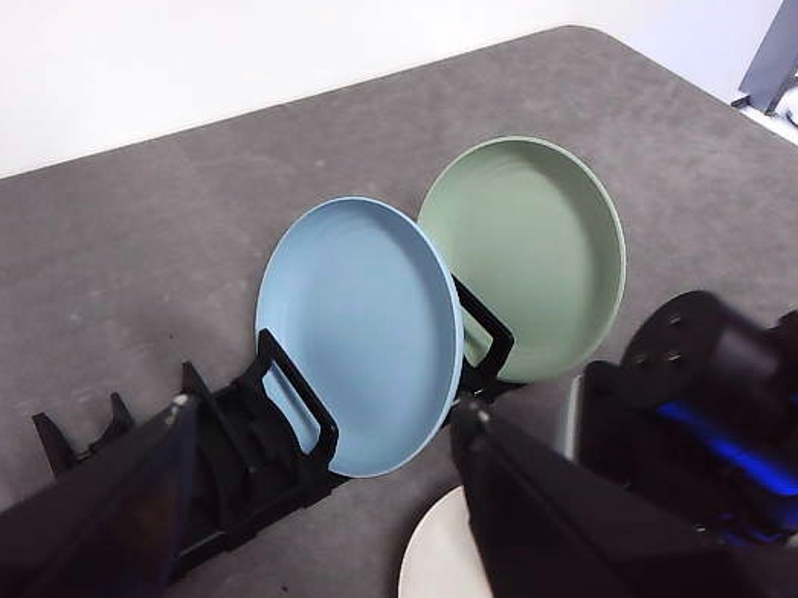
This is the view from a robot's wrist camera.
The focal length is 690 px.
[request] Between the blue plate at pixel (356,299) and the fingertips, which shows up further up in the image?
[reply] the blue plate at pixel (356,299)
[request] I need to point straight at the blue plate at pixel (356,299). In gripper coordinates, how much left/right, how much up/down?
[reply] right by 0.9 inches and down by 5.2 inches
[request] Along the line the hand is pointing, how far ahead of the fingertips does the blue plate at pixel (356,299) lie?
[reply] 15.0 inches
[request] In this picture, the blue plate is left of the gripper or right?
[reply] right
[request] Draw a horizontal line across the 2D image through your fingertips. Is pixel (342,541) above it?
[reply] no
